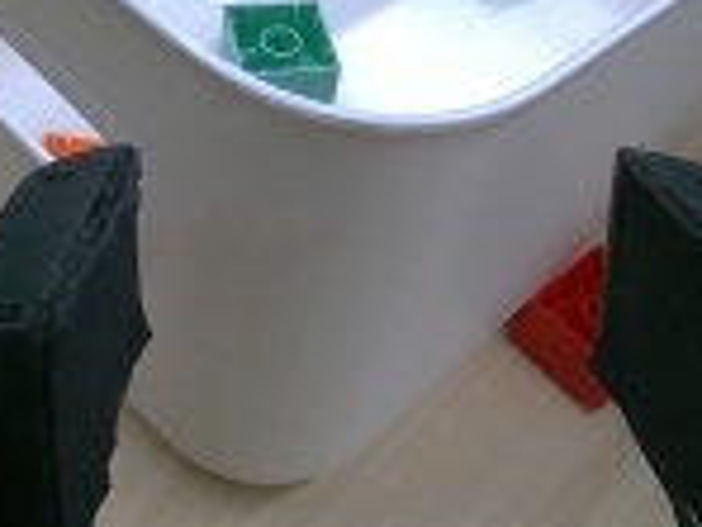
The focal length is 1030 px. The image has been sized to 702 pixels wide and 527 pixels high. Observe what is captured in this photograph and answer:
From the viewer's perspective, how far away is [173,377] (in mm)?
222

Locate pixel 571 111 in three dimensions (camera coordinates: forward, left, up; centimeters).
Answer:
(17.0, -3.6, 2.5)

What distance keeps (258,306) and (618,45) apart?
74 mm

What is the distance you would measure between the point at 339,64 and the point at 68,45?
16.7cm

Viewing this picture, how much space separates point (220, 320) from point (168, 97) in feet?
0.172

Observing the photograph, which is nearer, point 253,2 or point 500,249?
point 500,249

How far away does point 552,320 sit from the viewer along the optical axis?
0.928 ft

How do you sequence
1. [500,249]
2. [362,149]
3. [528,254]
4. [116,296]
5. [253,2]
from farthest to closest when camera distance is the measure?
[253,2], [528,254], [500,249], [362,149], [116,296]

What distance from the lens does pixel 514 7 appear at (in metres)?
0.382

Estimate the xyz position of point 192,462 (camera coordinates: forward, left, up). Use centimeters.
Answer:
(26.3, 4.1, -5.0)

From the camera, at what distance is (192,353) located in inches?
8.11

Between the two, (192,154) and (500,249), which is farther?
(500,249)

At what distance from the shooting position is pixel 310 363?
0.199 metres

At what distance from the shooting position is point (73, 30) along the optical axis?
0.159 meters

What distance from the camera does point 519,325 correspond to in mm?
294

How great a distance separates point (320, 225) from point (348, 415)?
0.079 meters

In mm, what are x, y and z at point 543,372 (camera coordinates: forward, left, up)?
(299, -54, -30)

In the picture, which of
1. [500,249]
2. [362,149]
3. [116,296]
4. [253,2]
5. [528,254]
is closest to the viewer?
[116,296]

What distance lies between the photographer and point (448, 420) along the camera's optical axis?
28.4 cm

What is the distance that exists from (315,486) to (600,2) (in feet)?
0.719

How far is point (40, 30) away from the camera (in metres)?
0.167
